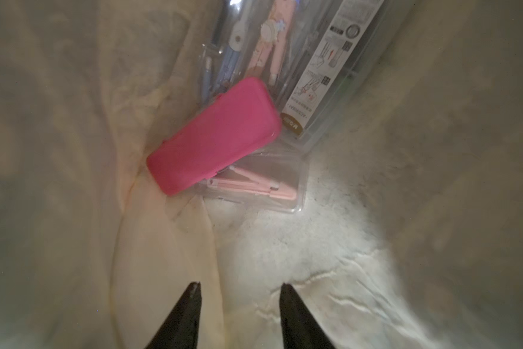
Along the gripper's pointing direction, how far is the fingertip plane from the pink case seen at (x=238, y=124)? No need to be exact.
10 centimetres

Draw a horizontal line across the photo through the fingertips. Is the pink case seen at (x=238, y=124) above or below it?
above

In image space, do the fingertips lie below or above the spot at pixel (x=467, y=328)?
above

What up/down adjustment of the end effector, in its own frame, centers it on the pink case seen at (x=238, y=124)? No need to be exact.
up: 5 centimetres

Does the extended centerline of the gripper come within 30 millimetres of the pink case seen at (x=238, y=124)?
no

